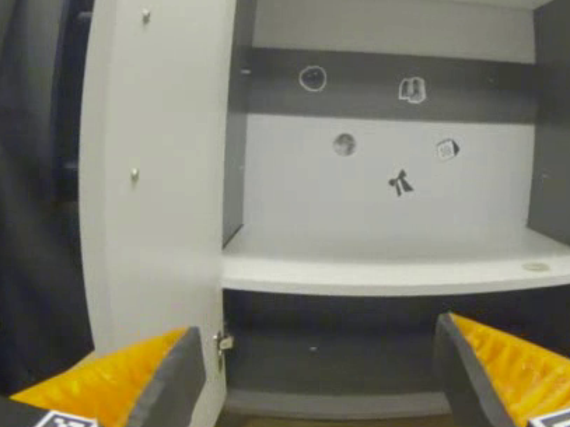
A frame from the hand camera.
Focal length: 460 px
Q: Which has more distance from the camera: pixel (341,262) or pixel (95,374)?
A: Pixel (341,262)
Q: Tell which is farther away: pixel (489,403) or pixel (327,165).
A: Pixel (327,165)
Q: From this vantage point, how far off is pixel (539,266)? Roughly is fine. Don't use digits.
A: Fifty centimetres
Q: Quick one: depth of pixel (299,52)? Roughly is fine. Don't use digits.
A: Sixty-four centimetres
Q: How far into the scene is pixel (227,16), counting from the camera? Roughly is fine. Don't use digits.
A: Forty-two centimetres
